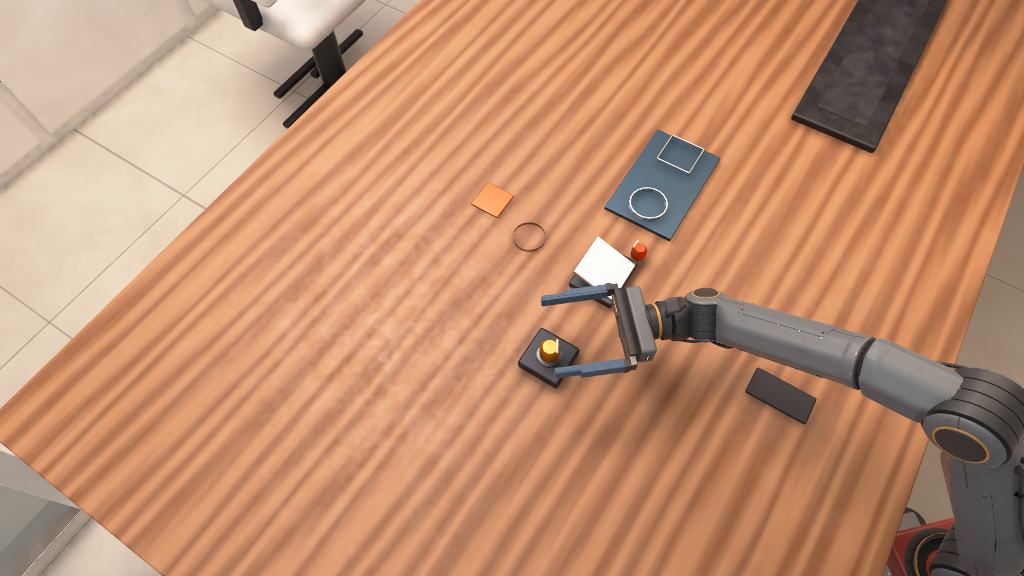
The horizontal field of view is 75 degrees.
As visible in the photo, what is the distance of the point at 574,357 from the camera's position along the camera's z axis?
4.163 ft

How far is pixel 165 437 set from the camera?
1.227 metres

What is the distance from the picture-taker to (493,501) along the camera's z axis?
116.7 cm

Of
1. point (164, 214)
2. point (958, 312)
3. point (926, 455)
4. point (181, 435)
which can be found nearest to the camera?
point (181, 435)

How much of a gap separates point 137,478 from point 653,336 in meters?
0.954

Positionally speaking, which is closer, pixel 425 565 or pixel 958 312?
pixel 425 565

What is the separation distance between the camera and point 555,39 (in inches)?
67.42

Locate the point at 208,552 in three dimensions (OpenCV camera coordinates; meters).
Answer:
(-0.518, 0.451, 1.132)

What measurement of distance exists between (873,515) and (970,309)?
0.496 metres

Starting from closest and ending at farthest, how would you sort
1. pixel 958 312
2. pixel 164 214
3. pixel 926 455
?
pixel 958 312 < pixel 926 455 < pixel 164 214

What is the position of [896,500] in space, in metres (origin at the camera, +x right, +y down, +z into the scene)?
(0.674, 0.372, 1.162)

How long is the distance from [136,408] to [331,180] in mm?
613

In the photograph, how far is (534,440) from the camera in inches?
47.95

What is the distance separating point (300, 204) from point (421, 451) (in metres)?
0.630

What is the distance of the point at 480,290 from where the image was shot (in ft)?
4.484

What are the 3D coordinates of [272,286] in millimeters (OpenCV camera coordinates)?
(-497, -3, 1376)

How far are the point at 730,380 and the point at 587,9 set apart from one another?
106.6 cm

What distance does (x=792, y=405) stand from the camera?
1.236 metres

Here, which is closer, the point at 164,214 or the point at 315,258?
the point at 315,258

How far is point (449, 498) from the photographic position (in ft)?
3.840

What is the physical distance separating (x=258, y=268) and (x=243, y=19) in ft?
3.386

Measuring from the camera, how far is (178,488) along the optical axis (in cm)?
118.3
